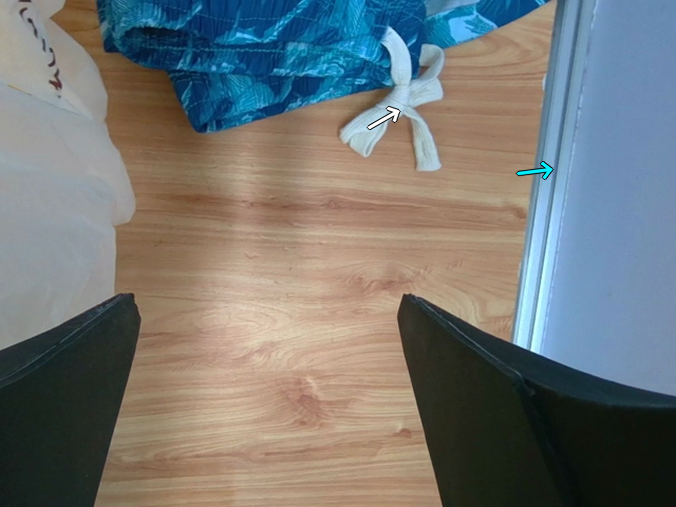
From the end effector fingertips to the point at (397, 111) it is seven inches.
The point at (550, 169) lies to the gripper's right.
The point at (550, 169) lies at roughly thirteen inches from the camera.
